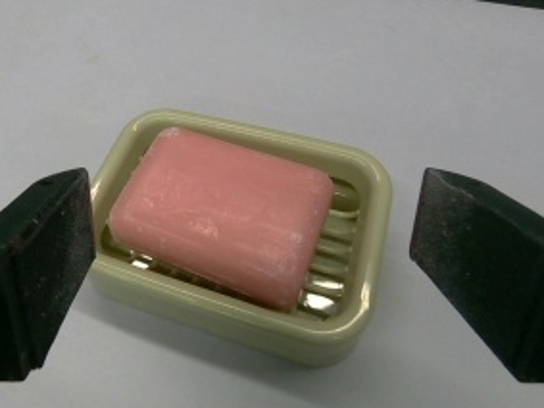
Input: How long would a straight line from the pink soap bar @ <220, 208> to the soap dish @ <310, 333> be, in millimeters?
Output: About 53 millimeters, straight-line.
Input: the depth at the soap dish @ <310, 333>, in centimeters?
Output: About 14.1 centimeters.
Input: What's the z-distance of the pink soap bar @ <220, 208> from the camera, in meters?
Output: Estimated at 0.154 meters.
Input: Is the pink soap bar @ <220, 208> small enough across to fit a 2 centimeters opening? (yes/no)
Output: no
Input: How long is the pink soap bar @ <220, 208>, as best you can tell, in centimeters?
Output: About 7.5 centimeters.
